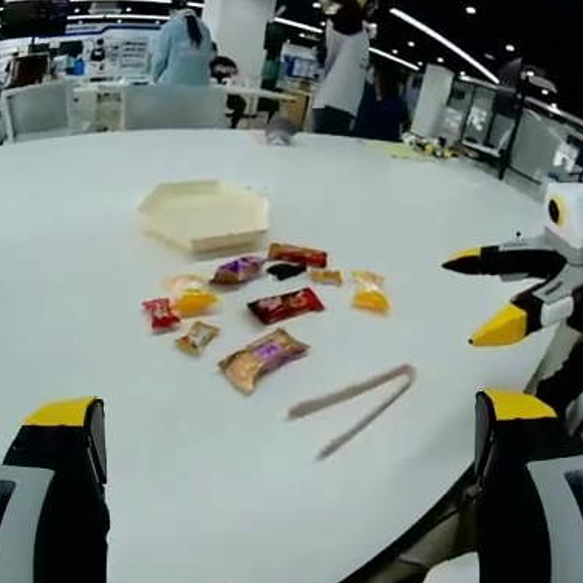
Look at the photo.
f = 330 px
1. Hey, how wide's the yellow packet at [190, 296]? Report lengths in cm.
4.0 cm, roughly.
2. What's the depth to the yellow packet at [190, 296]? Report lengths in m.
0.333 m or so.
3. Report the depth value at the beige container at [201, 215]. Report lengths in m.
0.521 m from the camera.
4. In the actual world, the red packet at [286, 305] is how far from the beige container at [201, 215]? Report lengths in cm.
About 24.1 cm apart.
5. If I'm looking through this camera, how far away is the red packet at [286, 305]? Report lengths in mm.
I'd estimate 360 mm.
